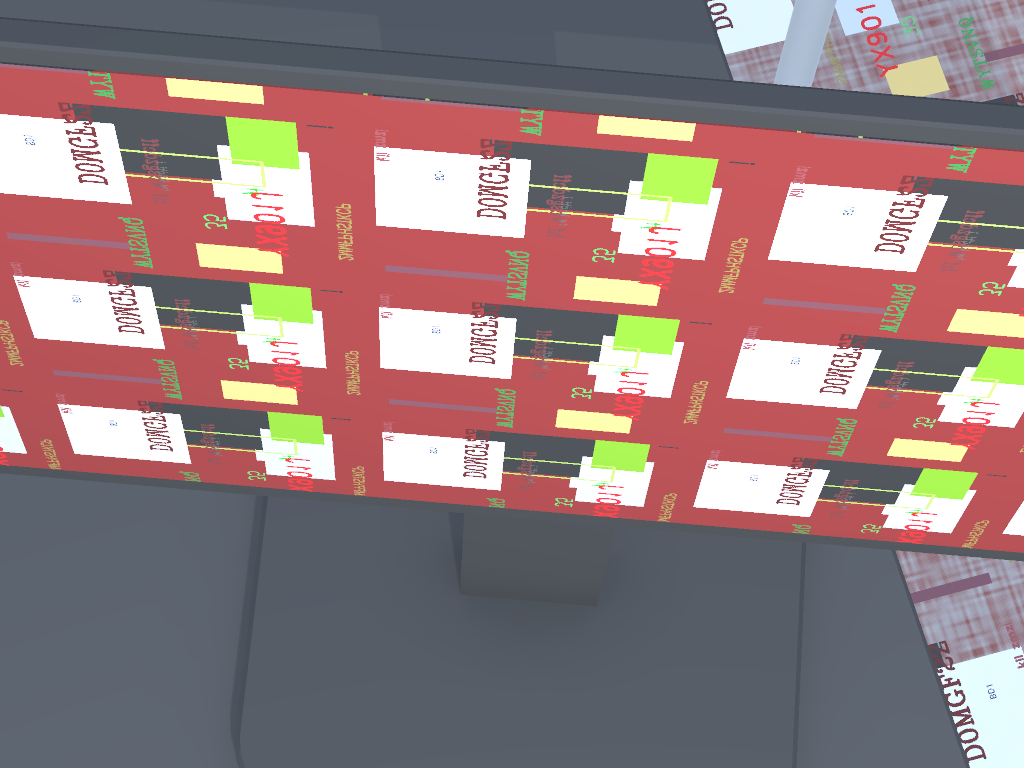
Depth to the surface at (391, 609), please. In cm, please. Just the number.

109.4

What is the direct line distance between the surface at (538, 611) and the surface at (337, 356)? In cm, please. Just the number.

28.5

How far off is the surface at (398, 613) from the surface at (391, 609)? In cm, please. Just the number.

0.3

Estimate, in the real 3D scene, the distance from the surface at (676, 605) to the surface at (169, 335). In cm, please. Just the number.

33.3

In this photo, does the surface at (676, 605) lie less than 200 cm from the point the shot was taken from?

yes

